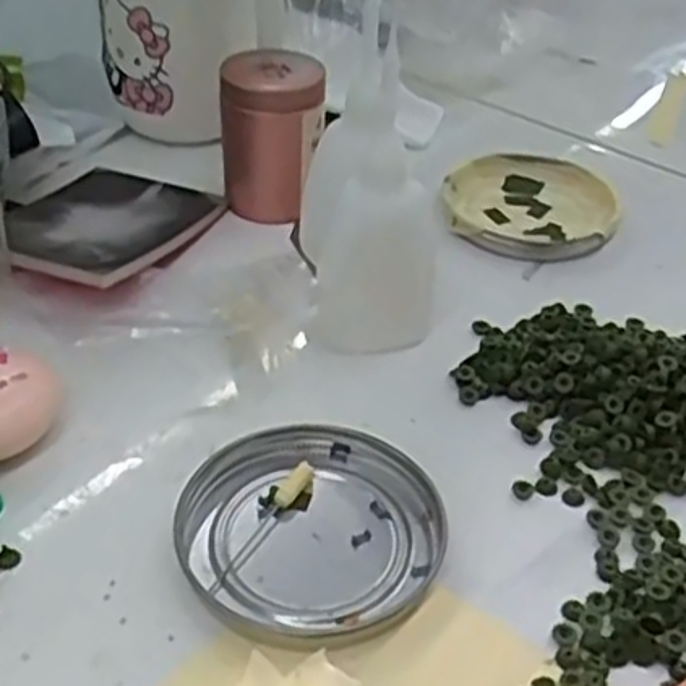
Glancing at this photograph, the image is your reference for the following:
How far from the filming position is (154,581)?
285 millimetres

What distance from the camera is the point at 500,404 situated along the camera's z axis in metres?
0.349

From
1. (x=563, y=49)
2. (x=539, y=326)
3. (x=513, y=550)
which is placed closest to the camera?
(x=513, y=550)

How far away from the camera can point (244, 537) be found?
0.979 feet

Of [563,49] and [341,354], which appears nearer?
[341,354]

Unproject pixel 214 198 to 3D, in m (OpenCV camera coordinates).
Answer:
(-0.058, -0.065, 0.444)

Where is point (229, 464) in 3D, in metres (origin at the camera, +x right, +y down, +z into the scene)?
(-0.036, 0.039, 0.315)

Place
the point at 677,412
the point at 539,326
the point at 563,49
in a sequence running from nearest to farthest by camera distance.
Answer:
the point at 677,412 → the point at 539,326 → the point at 563,49

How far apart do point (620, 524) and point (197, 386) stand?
15.1 cm

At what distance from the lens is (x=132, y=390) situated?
342mm

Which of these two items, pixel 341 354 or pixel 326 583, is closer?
pixel 326 583

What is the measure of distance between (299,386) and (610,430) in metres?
0.109

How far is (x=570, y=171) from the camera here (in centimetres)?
46.9

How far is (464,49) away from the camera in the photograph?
547mm

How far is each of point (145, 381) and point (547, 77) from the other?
351 millimetres

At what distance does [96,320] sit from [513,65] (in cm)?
32.1

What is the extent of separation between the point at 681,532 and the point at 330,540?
0.112 metres

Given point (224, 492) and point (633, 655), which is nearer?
point (633, 655)

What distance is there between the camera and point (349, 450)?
1.064ft

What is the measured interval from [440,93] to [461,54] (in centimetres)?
2.4

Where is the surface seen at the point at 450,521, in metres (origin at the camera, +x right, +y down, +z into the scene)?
(0.034, 0.056, 0.304)

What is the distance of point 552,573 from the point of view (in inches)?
11.57

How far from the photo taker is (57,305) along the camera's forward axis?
0.361m
